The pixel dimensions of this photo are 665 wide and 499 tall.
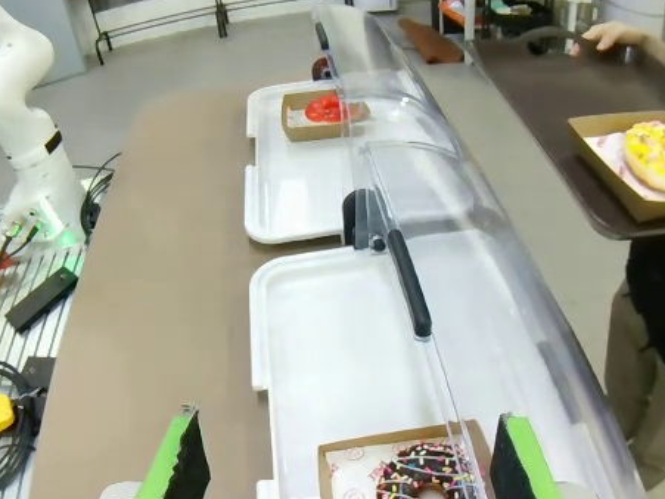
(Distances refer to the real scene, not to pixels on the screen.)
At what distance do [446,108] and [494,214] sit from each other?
220.2cm

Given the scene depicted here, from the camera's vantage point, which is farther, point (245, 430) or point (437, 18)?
point (437, 18)

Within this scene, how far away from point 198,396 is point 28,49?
724 millimetres

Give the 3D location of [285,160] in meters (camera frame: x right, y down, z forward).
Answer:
(-0.073, -0.140, 0.829)

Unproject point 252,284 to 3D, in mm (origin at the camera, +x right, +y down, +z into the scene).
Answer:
(-90, 39, 600)

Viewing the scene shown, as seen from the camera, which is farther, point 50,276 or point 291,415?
point 50,276

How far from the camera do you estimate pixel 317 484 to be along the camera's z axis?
0.437 meters

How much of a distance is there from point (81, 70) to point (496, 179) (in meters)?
3.286

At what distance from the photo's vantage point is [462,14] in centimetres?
315.1

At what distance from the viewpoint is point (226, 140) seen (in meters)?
0.909

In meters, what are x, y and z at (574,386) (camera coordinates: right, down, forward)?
(0.231, 0.126, 0.463)

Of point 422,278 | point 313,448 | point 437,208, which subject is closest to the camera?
point 313,448

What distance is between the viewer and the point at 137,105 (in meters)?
3.127

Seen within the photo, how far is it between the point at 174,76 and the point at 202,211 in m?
3.010

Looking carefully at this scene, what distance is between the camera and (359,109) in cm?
57.7

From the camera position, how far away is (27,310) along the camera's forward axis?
0.831 meters

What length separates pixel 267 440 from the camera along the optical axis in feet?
1.589

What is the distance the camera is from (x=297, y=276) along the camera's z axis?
623mm

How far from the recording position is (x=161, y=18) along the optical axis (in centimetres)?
408.4

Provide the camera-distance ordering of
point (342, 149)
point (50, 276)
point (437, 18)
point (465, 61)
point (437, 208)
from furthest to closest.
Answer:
point (437, 18)
point (465, 61)
point (50, 276)
point (342, 149)
point (437, 208)

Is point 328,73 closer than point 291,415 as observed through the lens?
No

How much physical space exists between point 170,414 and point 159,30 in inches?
171.23

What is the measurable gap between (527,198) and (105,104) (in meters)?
2.675
